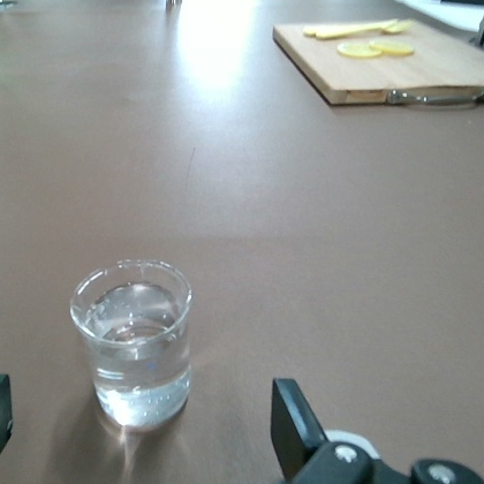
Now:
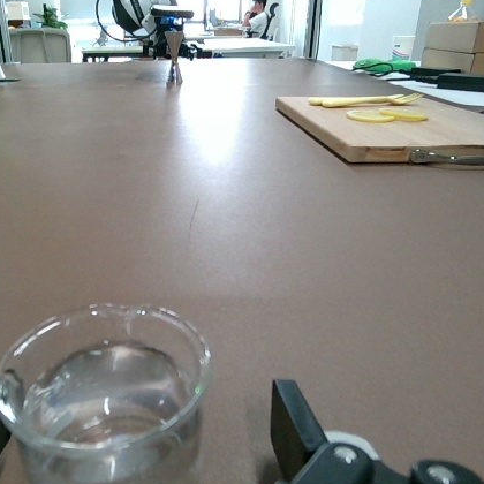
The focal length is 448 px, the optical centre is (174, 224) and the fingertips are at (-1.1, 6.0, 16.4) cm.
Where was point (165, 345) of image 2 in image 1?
[166, 284]
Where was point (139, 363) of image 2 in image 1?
[150, 294]
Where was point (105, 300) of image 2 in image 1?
[119, 246]
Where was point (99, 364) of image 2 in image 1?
[126, 295]
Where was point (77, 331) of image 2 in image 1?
[112, 277]
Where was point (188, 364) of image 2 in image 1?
[180, 296]
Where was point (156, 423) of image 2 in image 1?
[161, 330]
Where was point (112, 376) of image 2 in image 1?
[134, 301]
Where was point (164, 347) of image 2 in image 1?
[165, 285]
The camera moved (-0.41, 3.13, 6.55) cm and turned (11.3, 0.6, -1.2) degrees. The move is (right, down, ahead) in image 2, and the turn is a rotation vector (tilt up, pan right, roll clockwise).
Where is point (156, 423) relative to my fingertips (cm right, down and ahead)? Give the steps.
Match in image 1: (161, 330)
Lens distortion: small
Corrected for the turn = (161, 330) rotated by (-11.3, -0.6, 1.2) degrees = (152, 429)
Parallax in y = 429 − 423 = 6 px, too small to triangulate
Depth by eye ≈ 15.7 cm
Right of the camera = (x − centre x) × depth ÷ focal length = (156 − 174) × 15.7 ÷ 448 = -0.6 cm
Down from the camera = (y − centre y) × depth ÷ focal length = (423 − 224) × 15.7 ÷ 448 = 7.0 cm
From the fingertips = (right, down, depth) − fingertips = (-0.6, 7.0, 15.7) − (-1.1, 6.0, 16.4) = (0.5, 1.0, -0.7) cm
If I closed now, would that point be between the fingertips? yes
